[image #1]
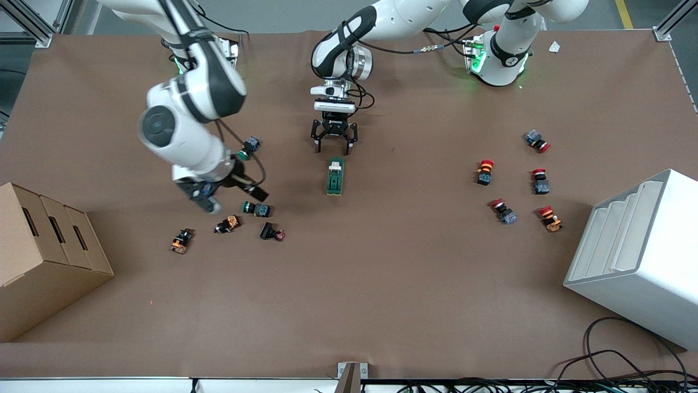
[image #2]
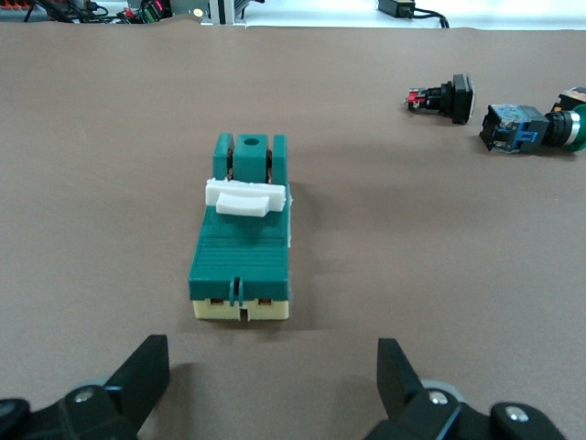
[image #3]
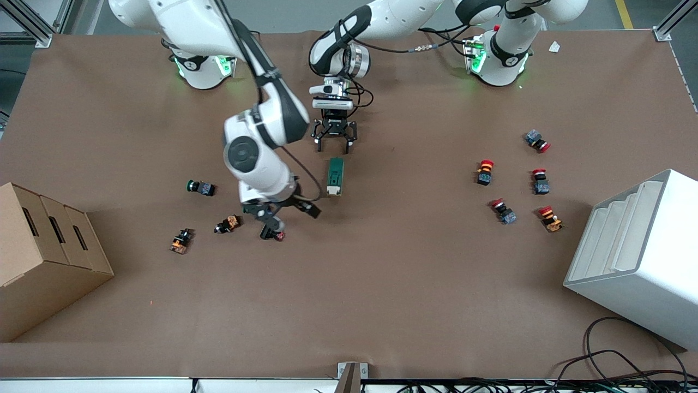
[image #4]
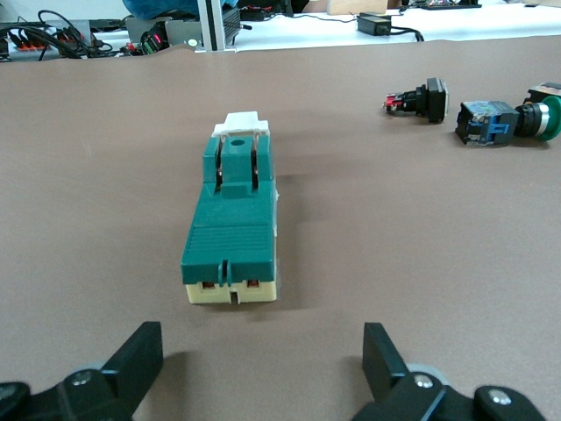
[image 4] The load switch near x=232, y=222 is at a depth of 17.8 centimeters.
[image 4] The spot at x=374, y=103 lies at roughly 40.7 centimeters from the camera.
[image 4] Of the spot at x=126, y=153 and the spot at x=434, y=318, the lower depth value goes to the spot at x=434, y=318.
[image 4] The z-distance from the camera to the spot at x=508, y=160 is 28.6 centimeters.
